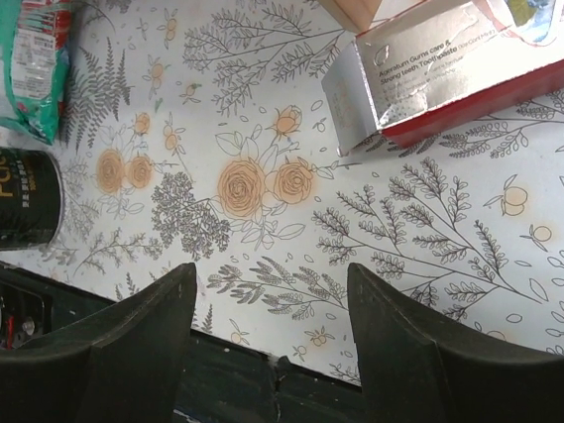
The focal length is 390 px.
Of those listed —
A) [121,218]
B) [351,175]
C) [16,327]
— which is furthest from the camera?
[16,327]

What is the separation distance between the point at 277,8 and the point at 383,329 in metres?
0.23

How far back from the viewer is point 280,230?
25.0 centimetres

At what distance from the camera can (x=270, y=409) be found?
25.5cm

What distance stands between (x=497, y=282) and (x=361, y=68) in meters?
0.12

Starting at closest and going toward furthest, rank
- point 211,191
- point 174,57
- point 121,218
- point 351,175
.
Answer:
point 351,175 → point 211,191 → point 174,57 → point 121,218

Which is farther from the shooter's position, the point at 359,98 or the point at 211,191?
the point at 211,191

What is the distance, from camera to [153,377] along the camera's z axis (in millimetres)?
94

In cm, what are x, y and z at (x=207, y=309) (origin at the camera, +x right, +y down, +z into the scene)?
(-5.4, 7.2, 28.1)

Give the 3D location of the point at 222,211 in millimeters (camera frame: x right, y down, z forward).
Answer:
(-42, 0, 275)

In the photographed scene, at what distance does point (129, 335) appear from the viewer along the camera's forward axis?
8.0 cm

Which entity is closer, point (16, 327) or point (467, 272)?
point (467, 272)

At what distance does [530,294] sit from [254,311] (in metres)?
0.16

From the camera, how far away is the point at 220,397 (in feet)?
0.91

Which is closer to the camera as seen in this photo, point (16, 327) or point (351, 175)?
point (351, 175)

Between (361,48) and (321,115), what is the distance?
0.06 meters

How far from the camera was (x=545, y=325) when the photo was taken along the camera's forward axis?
17.6 centimetres

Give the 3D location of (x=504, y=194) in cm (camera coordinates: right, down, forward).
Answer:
(10.5, -0.8, 18.6)

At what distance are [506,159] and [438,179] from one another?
0.102ft

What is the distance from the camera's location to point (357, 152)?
22.4 cm

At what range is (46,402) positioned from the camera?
52mm

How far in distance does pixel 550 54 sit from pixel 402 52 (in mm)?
54

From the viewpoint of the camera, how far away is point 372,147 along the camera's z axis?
0.22 metres
